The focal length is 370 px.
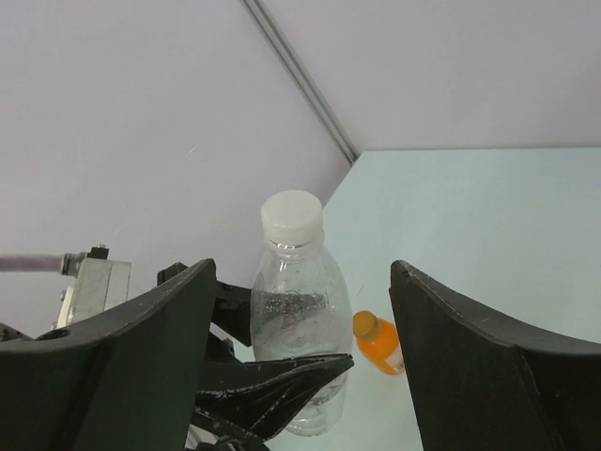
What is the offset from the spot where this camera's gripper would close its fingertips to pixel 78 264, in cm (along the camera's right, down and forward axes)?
(-11.9, 0.3, 4.4)

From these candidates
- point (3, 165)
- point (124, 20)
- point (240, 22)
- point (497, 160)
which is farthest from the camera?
point (240, 22)

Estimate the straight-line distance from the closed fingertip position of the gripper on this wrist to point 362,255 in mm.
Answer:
630

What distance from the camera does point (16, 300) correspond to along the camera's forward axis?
0.611 metres

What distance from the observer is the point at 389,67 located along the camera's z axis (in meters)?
0.739

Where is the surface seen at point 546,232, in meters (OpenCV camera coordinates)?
(0.379, 0.007, 0.570)

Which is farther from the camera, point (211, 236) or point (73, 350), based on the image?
point (211, 236)

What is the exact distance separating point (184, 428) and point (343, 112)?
89.9cm

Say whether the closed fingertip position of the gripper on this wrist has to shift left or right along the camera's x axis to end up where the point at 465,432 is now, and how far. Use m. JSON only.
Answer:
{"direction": "right", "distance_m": 0.037}

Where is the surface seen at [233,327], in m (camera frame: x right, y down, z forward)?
(-0.054, 0.076, 0.279)

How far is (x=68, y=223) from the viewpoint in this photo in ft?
2.102

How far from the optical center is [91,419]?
6.7 cm

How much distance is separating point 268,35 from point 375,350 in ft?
2.276

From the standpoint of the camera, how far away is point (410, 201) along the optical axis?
30.84 inches

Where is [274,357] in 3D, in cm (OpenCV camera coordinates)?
(-2.0, 8.5, 23.9)

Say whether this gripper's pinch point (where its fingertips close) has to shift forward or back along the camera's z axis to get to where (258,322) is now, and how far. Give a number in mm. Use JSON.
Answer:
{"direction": "forward", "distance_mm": 96}

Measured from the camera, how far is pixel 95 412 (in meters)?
0.067

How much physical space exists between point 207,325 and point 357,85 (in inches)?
31.27

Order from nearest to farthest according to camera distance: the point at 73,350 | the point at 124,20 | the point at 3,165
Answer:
the point at 73,350 < the point at 3,165 < the point at 124,20

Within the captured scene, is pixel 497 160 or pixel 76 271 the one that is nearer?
pixel 76 271

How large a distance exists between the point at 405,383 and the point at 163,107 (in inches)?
25.71

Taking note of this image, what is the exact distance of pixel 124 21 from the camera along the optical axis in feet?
2.121

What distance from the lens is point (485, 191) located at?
69.0 cm

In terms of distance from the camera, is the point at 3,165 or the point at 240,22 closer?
the point at 3,165

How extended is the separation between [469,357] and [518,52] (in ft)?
2.160

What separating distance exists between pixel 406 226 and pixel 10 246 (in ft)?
2.306

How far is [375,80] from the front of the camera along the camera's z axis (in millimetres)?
787
